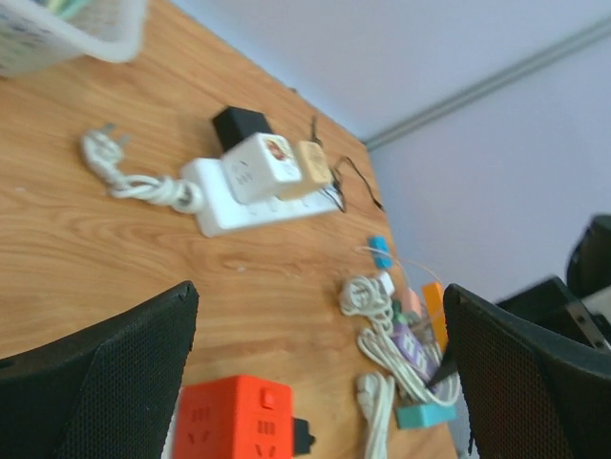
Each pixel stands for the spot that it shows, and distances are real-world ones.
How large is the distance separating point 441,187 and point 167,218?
699 millimetres

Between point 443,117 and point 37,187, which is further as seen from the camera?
point 443,117

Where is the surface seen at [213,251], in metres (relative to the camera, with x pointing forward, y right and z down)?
(0.436, -0.096, 0.023)

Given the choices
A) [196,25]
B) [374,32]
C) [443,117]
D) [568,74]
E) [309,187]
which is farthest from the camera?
[443,117]

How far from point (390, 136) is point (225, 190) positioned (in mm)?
667

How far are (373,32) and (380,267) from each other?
0.419 m

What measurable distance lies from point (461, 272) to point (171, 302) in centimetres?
85.3

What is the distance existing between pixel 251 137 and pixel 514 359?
0.373 metres

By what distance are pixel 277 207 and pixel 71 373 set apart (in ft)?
1.434

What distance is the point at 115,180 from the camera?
34.7 cm

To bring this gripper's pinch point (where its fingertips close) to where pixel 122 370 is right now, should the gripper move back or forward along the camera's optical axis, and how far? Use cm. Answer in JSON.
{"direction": "back", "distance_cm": 5.6}

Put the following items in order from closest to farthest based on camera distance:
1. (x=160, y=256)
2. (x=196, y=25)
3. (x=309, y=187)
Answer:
(x=160, y=256) → (x=309, y=187) → (x=196, y=25)

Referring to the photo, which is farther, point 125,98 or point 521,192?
point 521,192

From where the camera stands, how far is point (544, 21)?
2.508ft

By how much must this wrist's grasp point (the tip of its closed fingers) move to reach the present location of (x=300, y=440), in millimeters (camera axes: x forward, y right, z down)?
(172, -8, 146)

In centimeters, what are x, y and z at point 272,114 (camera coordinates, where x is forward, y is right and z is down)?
(65.7, -5.2, -18.2)

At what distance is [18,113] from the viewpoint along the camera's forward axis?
31.6 centimetres

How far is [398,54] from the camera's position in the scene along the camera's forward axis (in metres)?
0.765

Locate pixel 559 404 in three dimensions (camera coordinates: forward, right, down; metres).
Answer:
(0.072, 0.046, 0.032)

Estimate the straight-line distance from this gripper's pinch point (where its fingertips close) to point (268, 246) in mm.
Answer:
374

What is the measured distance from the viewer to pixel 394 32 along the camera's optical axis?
70.6 cm

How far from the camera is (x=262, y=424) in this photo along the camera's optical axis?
10.96 inches

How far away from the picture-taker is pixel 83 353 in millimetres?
81

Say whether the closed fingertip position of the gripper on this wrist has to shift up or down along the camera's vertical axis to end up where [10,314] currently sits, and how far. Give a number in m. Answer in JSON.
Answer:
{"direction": "down", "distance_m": 0.034}

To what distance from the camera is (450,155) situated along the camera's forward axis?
93.5 centimetres

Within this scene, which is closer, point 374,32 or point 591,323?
point 591,323

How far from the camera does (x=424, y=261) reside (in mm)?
931
